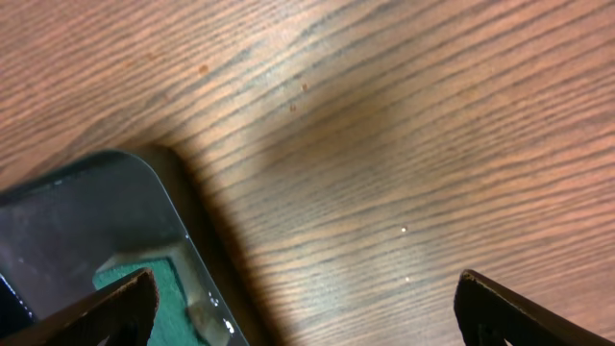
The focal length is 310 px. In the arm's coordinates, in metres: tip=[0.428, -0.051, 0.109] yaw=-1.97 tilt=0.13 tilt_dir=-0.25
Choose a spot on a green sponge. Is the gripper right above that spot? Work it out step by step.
Green sponge: at (174, 332)
Where the gripper would land: (309, 173)
Gap right in the image: about -0.090 m
Gap up in the image: about -0.104 m
Image right, in the arm's axes = (cos(yaw), sin(yaw)) = (cos(-1.97), sin(-1.97)) = (-0.389, -0.921)
Image up, in the arm's axes = (-sin(yaw), cos(yaw)) = (0.921, -0.389)
Move = gap right * image right + gap up * image up = -0.090 * (-0.389, -0.921) + (-0.104) * (0.921, -0.389) = (-0.061, 0.123) m
New position = tip + move = (0.428, -0.051) + (-0.061, 0.123) = (0.367, 0.072) m
Distance to move = sqrt((-0.061)^2 + 0.123^2) = 0.137 m
Lined up (within 0.02 m)? 0.137 >= 0.02, so no
